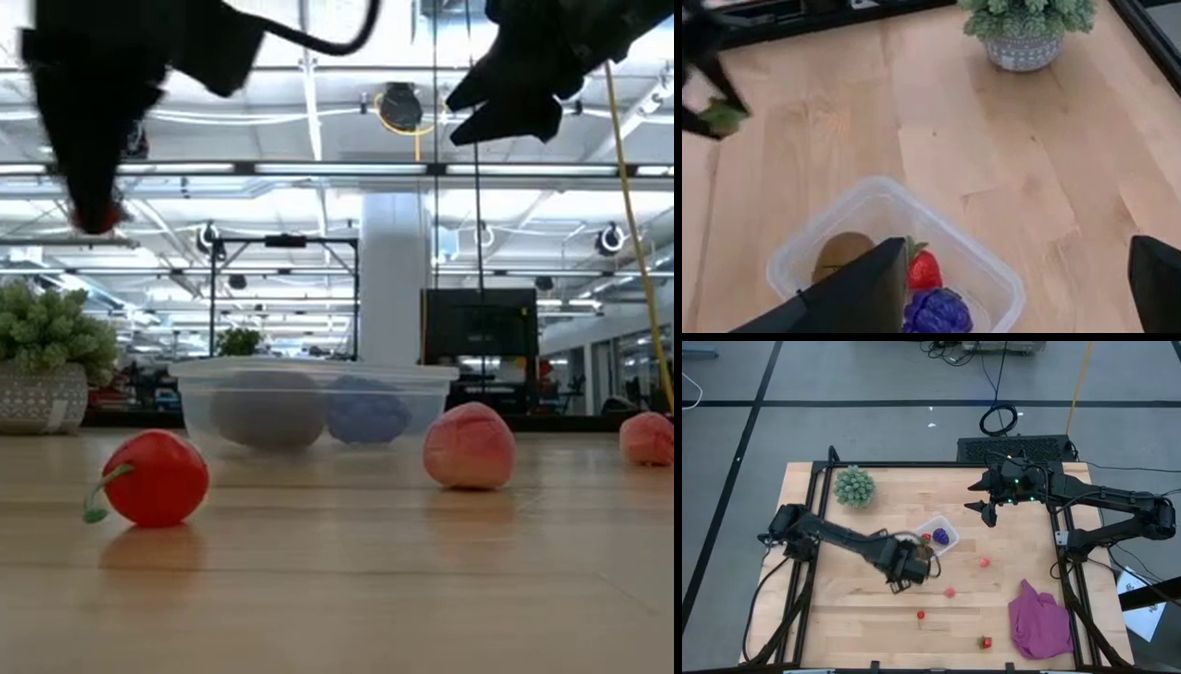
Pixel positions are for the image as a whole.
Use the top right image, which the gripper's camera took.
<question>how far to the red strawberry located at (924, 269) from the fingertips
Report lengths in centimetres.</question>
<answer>25.5cm</answer>
